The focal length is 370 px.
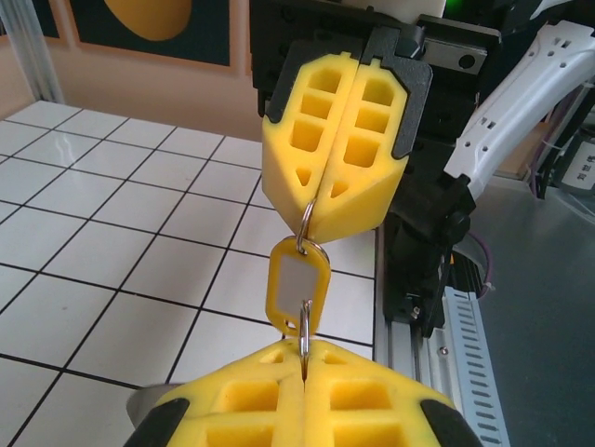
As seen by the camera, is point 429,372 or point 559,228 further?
point 559,228

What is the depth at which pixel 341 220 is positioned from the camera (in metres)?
0.121

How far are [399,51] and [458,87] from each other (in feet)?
0.132

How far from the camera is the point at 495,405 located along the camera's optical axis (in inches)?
14.56

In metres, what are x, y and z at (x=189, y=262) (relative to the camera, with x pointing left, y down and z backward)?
(0.136, 0.047, -0.470)

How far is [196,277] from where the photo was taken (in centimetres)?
45.3

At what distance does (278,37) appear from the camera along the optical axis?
0.501 ft

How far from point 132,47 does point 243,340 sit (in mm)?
626

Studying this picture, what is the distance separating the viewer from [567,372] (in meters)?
0.409

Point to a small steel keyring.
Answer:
[304,326]

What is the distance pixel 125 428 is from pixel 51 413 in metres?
0.067

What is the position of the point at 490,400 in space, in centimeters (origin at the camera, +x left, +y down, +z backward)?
(-20.0, 18.0, -37.4)

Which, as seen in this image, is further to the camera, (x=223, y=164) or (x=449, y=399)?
(x=223, y=164)

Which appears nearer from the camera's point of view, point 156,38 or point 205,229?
point 205,229

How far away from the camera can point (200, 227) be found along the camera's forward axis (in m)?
0.519

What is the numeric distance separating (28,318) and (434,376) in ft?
1.430

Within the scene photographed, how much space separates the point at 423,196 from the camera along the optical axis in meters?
0.401

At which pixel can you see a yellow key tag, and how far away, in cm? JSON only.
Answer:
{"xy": [297, 289], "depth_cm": 12.6}

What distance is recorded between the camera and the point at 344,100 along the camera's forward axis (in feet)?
0.414
